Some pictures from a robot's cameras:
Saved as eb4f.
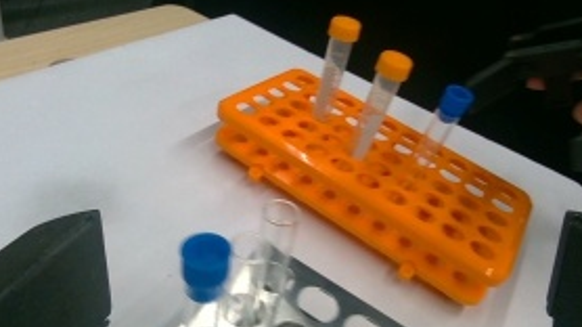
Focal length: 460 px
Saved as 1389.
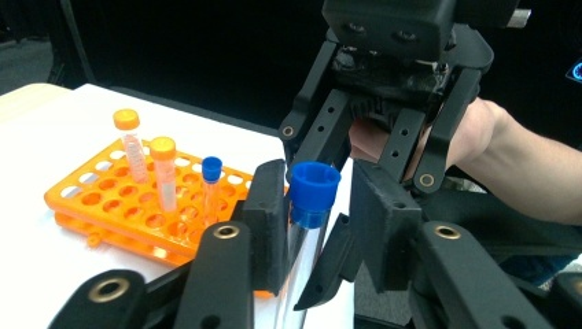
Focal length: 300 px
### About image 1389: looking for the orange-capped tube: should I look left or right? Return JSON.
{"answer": "left"}

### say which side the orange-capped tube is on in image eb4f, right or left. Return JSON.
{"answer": "right"}

